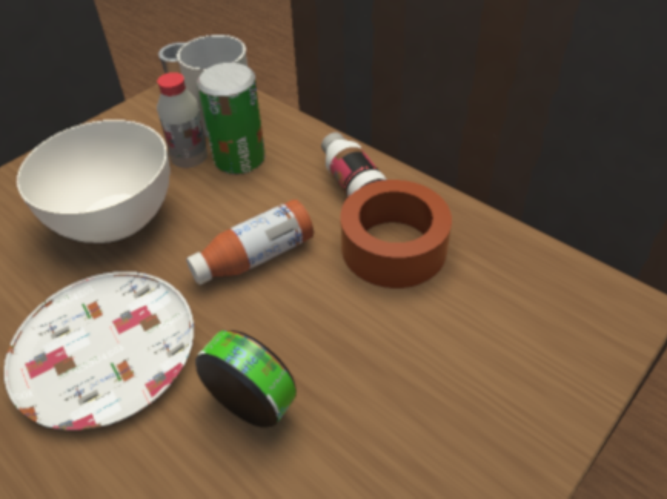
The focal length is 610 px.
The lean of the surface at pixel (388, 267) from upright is 0 deg.
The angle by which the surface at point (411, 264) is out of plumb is 0 deg.
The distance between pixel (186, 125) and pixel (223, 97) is 3.1 inches.
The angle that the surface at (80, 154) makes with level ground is 73 deg.
